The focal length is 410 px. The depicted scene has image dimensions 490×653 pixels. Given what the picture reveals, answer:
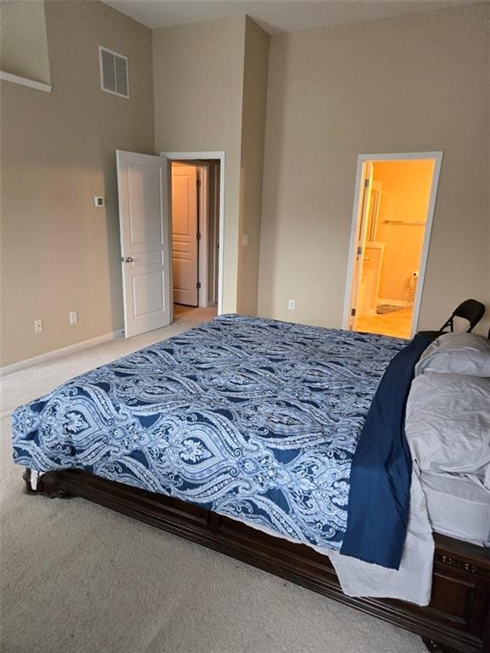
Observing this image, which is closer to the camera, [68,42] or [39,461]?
[39,461]

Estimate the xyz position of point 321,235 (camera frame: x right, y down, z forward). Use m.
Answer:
(0.86, -1.03, 4.64)

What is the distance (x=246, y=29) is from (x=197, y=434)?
13.4ft

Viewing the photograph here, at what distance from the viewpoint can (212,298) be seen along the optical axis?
20.6 ft

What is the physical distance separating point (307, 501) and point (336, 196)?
3.73m

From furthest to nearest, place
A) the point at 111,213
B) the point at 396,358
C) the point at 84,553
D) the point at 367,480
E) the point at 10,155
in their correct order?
the point at 111,213 > the point at 10,155 > the point at 396,358 > the point at 84,553 > the point at 367,480

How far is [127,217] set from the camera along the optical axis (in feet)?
14.2

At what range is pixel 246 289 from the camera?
4.86 m

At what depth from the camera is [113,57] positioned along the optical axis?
13.2 feet

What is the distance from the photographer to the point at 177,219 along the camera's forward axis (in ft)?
19.6

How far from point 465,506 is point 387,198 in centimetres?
586

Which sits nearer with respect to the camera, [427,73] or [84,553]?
[84,553]

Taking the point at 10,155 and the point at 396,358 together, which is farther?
the point at 10,155

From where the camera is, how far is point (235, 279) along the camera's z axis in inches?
181

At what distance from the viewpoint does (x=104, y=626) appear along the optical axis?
148 cm

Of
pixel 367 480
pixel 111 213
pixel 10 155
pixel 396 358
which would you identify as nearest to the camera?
pixel 367 480

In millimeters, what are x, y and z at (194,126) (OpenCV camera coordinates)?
(-552, -2185, 4477)

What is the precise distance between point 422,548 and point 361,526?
21 centimetres

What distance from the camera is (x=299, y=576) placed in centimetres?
161

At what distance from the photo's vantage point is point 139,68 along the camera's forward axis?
14.2 ft

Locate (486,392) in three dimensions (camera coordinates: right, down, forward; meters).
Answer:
(0.97, 0.26, 1.64)

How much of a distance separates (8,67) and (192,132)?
176 centimetres

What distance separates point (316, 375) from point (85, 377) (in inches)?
46.6
